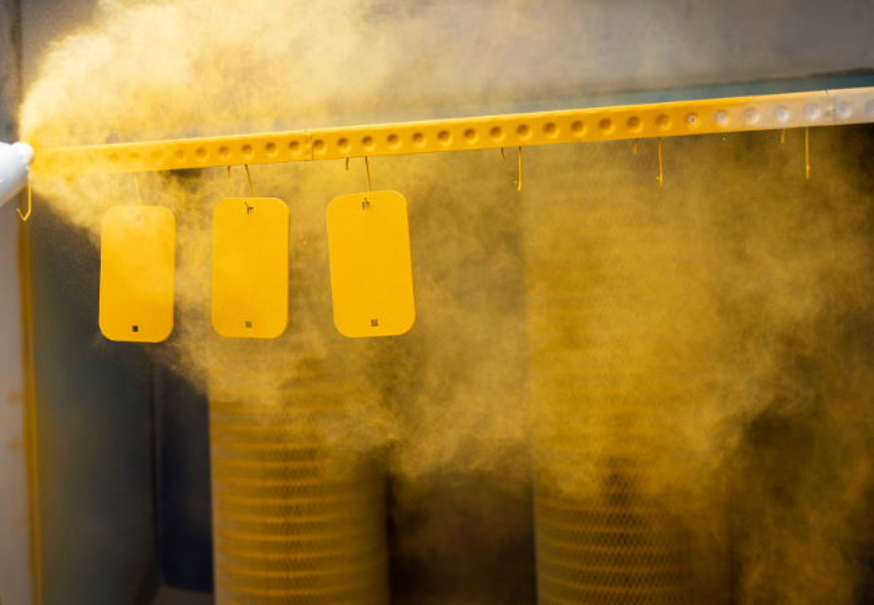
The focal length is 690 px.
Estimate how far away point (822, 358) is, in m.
1.09
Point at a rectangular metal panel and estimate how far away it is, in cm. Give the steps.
Pixel: (371, 264)
Opposite edges: (367, 192), (375, 335)
Apparent span = √((375 − 367)² + (335 − 192)²) = 143 px
Actual span ≈ 17.5 cm
Depth = focal length × actual span / apparent span = 690 × 17.5 / 143 = 84.4 cm
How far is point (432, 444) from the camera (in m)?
1.12
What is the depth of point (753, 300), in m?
1.04
